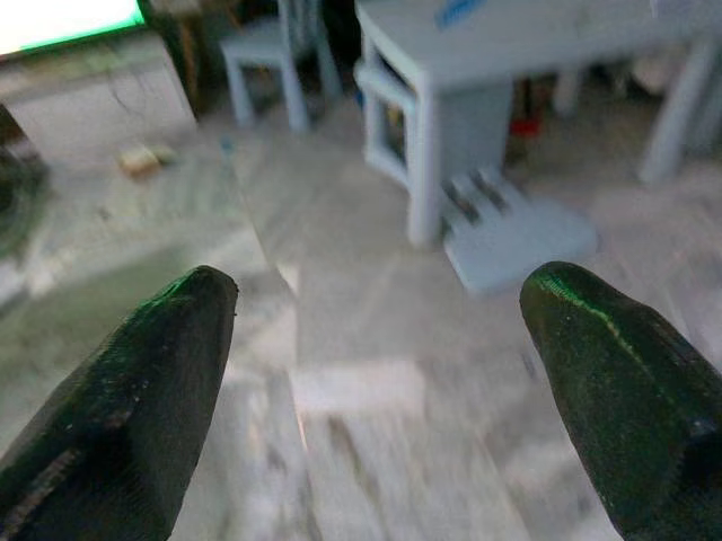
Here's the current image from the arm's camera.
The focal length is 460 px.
the spot at pixel <446, 210> depth (from camera) = 1161 mm.
depth excess of the spot at pixel <554, 459> over the spot at pixel <195, 383> = 709 mm.
far object the spot at pixel <319, 268> vs the spot at pixel <228, 434> = The spot at pixel <319, 268>.
viewer distance to the spot at pixel <376, 444> = 836 mm.
depth to the spot at pixel <494, 386> = 878 mm.
point-to-point distance the spot at pixel <376, 444>–the spot at pixel <494, 386> = 251 mm.
